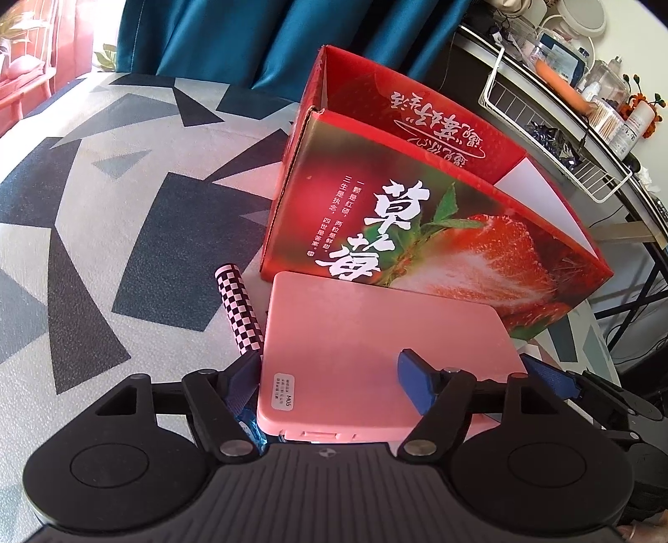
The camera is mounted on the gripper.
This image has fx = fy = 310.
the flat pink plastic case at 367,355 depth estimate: 15.6 centimetres
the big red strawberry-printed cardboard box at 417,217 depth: 16.3 centimetres
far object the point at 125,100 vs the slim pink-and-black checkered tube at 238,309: the point at 125,100
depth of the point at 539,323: 25.9 centimetres
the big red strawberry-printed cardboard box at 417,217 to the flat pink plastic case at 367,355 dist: 7.8 centimetres
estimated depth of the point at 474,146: 33.7 centimetres
